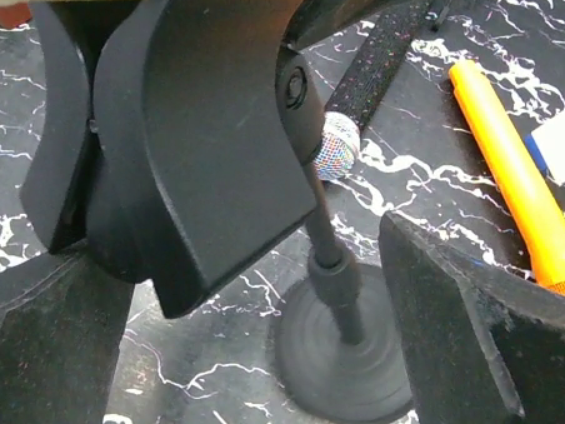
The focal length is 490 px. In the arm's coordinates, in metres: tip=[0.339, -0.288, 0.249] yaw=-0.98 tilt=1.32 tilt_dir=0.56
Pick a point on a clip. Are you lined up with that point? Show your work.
Clip: pixel (213, 84)
Where the gripper would land, going straight down: (259, 222)
Error right in the image ≈ -0.016 m
Error up in the image ≈ 0.002 m
Image right, in the arm's axes = (cos(yaw), sin(yaw)) = (cos(-0.98), sin(-0.98)) = (0.557, -0.830)
Image up, in the arm's axes = (-sin(yaw), cos(yaw)) = (0.830, 0.557)
Move = error right × image right + error up × image up = -0.016 × (0.557, -0.830) + 0.002 × (0.830, 0.557) = (-0.007, 0.014) m
Target = tip + move = (0.339, -0.288) + (-0.007, 0.014) = (0.332, -0.274) m
Distance to move = √((-0.007)² + 0.014²) = 0.016 m
Lined up (within 0.02 m)? 0.016 < 0.02, so yes
